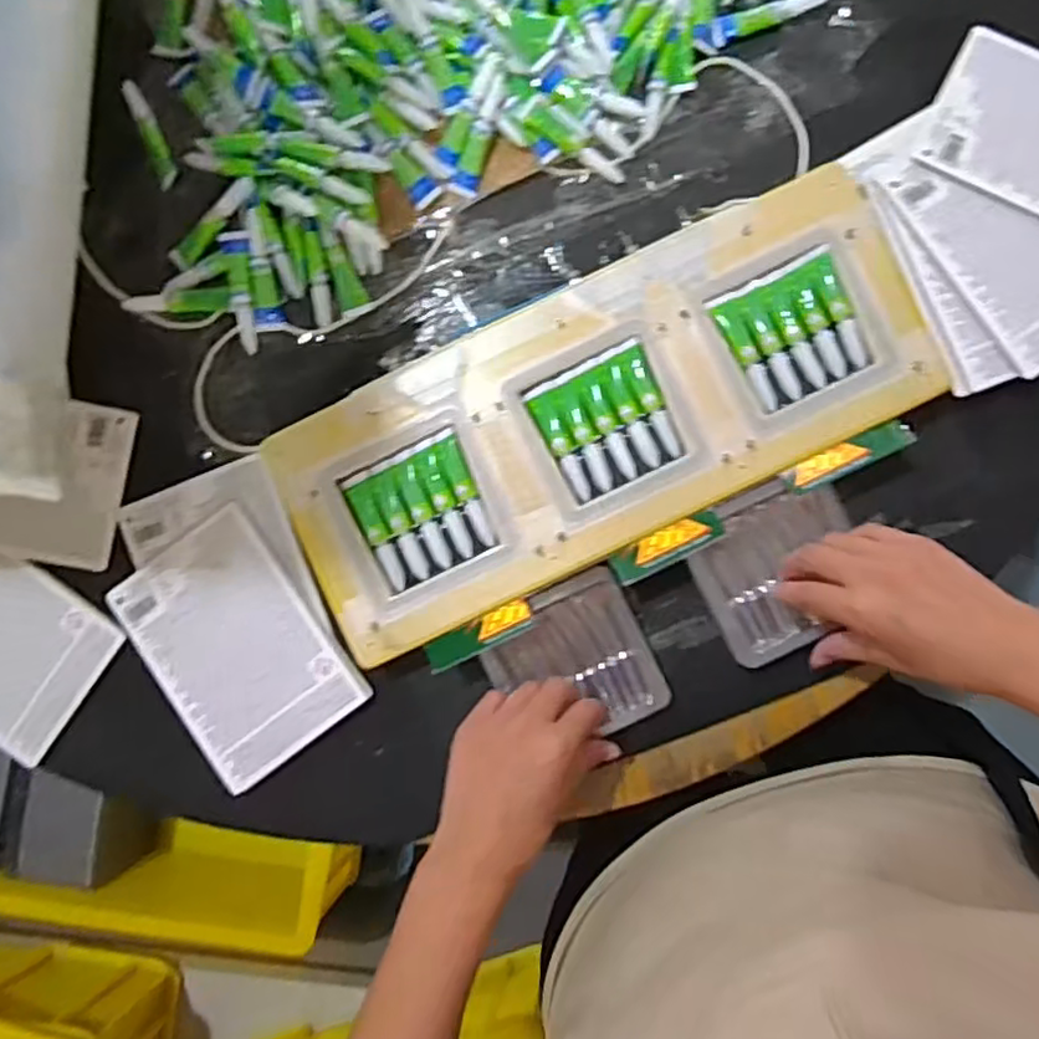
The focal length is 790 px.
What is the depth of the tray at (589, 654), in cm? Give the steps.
Endpoints: (493, 687), (635, 617)
True span ≈ 10.6 cm
Span in the image = √((635 - 493)² + (687 - 617)²) = 158 px
Distance = focal length · true span / span in the image = 790 · 10.6 / 158 = 53.0 cm
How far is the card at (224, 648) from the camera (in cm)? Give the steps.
Endpoints: (162, 550), (306, 747)
True span ≈ 17.2 cm
Span in the image = √((306 - 162)² + (747 - 550)²) = 244 px
Distance = focal length · true span / span in the image = 790 · 17.2 / 244 = 55.7 cm
